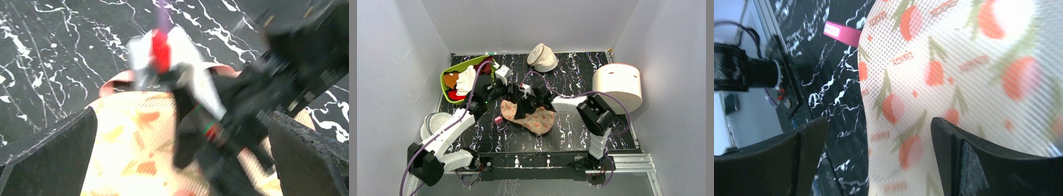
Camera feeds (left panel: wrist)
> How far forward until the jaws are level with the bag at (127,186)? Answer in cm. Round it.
About 3 cm.
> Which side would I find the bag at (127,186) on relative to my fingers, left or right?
That's left.
